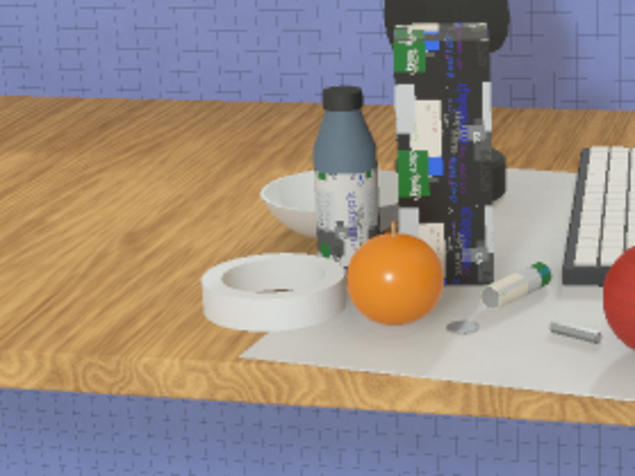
Query: Which object lies further away from the lens, the bottle at (344, 176) or the surface at (328, 71)?
Result: The surface at (328, 71)
Query: distance from camera to the surface at (410, 278)?
Result: About 1.21 m
Query: Distance of the surface at (588, 258) relative to the bottle at (344, 176)?
Result: About 0.19 m
Query: Find the distance between the surface at (517, 406) and the surface at (410, 278).
Result: About 0.12 m
Query: Tell me the distance from the viewpoint to the surface at (588, 258).
Result: About 1.31 m
Query: Is the surface at (517, 406) more distant from the camera than 1.5 m? Return a boolean.
Result: False
Query: Find the distance between the surface at (233, 288) and the surface at (458, 71).
Result: About 0.23 m
